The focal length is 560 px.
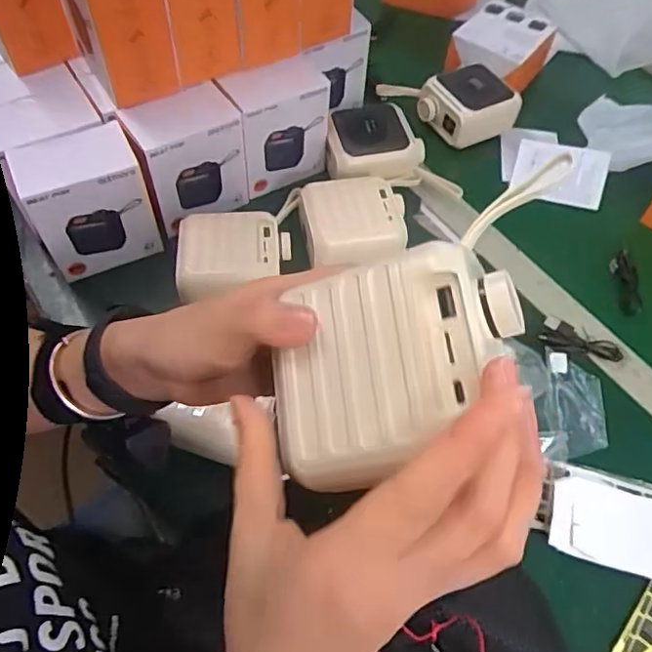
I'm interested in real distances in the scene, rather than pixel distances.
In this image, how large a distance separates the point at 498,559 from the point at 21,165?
1.541 ft

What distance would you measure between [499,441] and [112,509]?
54.5 cm

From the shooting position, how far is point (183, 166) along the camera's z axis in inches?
20.14

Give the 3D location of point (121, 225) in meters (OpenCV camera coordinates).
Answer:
(-0.188, -0.092, 0.511)

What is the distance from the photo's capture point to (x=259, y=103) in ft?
1.72

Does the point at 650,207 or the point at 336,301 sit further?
the point at 650,207

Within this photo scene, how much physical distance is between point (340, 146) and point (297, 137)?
0.05m

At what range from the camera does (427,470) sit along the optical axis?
16.2 centimetres

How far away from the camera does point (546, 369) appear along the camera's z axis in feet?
1.56

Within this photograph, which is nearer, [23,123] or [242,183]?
[23,123]

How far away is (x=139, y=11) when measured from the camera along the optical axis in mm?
451

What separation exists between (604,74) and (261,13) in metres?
0.54

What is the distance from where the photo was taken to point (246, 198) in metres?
0.59

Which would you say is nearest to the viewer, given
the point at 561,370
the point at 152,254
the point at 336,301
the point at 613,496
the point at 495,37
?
the point at 336,301

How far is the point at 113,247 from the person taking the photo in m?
0.52

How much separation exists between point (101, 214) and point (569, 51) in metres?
0.69

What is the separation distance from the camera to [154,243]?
0.55 m

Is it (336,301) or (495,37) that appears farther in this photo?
(495,37)

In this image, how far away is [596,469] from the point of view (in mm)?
450

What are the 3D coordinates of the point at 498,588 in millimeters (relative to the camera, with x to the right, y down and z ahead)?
(111, 168, 358)

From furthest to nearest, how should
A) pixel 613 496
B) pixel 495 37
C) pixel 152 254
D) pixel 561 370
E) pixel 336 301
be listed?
1. pixel 495 37
2. pixel 152 254
3. pixel 561 370
4. pixel 613 496
5. pixel 336 301

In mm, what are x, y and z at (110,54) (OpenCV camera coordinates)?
(-183, -231, 472)

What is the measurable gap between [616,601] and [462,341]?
1.058 ft
